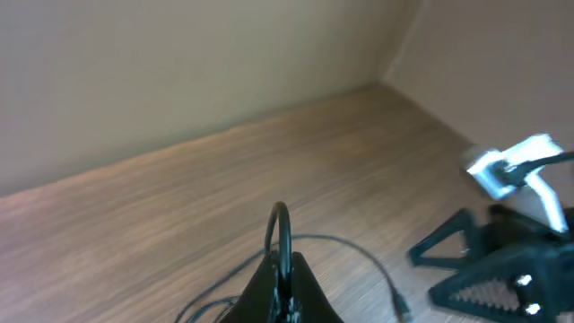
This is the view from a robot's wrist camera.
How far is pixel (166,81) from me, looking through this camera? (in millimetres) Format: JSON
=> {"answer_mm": 474}
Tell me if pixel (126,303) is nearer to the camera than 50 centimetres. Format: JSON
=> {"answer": true}
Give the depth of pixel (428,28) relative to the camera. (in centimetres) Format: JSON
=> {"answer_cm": 80.2}
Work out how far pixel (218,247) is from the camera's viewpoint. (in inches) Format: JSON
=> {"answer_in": 17.0}
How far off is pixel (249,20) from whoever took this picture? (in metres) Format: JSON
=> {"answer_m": 0.497}
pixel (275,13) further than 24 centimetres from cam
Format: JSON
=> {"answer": true}
